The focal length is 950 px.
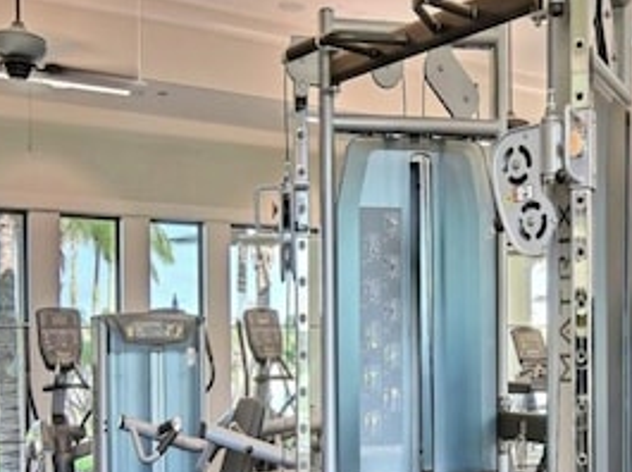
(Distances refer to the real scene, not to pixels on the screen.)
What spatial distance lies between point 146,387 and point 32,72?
210 centimetres

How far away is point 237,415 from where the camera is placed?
12.6ft

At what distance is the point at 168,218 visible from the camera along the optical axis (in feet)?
25.5

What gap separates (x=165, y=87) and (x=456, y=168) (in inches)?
181

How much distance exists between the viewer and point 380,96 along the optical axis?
7570mm

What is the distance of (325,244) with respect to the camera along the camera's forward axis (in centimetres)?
253

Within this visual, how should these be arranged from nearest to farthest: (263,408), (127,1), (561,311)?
(561,311) < (263,408) < (127,1)

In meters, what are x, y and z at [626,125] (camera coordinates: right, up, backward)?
(0.72, 0.26, -2.18)

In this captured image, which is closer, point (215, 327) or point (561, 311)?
point (561, 311)

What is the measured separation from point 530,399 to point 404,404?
5.52 feet

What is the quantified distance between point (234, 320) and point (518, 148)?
20.7ft

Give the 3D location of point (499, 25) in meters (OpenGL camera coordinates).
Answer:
(0.47, 0.54, -2.48)

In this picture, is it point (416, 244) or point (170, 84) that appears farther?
point (170, 84)

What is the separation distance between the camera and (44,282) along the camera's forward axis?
288 inches

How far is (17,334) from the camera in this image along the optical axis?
7.29 metres

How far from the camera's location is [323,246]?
254 cm

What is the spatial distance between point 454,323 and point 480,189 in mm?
373

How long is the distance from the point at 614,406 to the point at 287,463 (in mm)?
1405

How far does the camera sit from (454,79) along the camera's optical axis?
274 centimetres

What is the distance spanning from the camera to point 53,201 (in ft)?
24.1

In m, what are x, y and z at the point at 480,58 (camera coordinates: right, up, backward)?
(1.32, 1.39, -7.67)

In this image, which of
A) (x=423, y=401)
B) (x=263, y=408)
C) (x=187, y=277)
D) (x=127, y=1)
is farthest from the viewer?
(x=187, y=277)

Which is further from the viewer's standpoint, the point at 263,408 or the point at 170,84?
the point at 170,84
